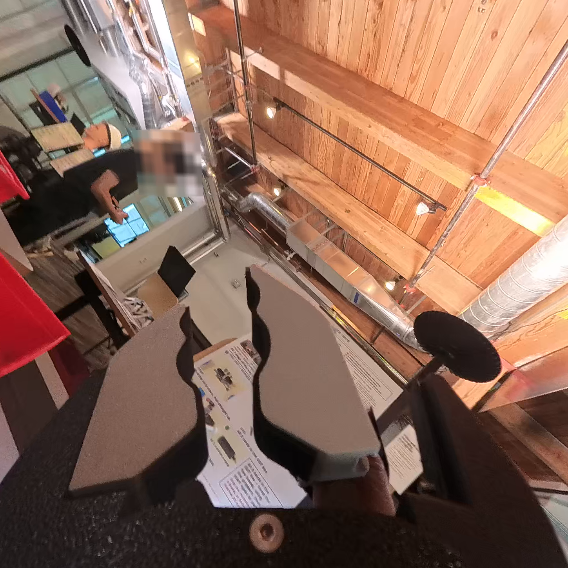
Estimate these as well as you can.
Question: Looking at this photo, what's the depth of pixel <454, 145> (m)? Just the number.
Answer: 2.45

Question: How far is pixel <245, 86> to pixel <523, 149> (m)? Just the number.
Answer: 2.55

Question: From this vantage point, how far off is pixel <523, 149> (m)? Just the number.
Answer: 2.31

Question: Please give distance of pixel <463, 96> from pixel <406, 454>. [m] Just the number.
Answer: 2.98

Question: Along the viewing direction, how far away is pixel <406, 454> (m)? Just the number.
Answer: 0.06

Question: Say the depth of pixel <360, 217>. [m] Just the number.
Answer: 3.78

